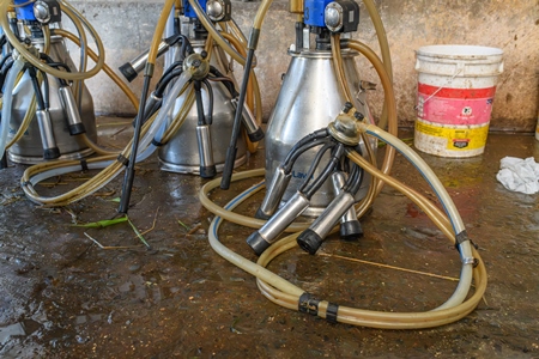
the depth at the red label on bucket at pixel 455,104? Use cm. Around 252.4 centimeters.
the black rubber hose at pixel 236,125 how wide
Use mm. I'd estimate 20 millimeters.
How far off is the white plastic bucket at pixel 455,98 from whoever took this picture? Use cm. Somewhere near 252.1 centimeters.
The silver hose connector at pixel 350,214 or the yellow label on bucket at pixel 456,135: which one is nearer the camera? The closer one is the silver hose connector.
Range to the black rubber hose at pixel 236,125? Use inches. Its depth is about 85.2 inches.
